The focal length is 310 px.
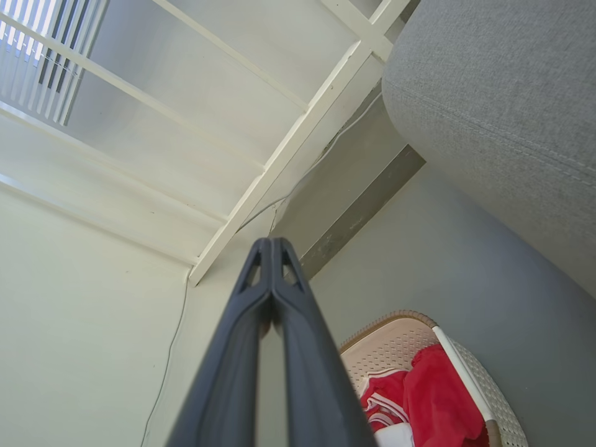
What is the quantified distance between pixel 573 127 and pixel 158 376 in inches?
42.14

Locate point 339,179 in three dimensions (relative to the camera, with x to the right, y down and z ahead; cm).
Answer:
(11.4, -12.1, 86.1)

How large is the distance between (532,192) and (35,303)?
104.3 cm

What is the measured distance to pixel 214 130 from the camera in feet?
3.19

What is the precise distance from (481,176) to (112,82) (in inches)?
28.58

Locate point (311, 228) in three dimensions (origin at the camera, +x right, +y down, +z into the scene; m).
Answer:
(0.038, 0.014, 0.862)

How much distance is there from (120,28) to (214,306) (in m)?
0.89

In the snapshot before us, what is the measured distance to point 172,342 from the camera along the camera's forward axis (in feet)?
3.06

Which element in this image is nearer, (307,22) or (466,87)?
(466,87)

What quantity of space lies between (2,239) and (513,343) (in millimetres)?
1127

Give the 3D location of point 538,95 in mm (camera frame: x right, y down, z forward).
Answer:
(156, -83, 209)

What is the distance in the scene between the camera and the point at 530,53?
0.22m

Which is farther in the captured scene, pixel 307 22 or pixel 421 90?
pixel 307 22

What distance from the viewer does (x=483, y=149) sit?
0.26 meters

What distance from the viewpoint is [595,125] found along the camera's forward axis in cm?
17.7

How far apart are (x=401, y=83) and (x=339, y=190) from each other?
475 millimetres

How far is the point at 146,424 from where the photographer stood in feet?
2.84

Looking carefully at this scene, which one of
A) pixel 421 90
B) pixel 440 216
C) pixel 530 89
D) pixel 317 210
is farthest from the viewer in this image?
pixel 317 210

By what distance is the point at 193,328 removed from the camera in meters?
0.98

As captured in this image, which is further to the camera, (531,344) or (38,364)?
(38,364)

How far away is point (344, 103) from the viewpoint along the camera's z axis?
0.96 m

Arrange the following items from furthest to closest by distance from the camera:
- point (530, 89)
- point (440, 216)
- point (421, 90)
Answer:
1. point (440, 216)
2. point (421, 90)
3. point (530, 89)

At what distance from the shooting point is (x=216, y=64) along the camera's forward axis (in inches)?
34.31
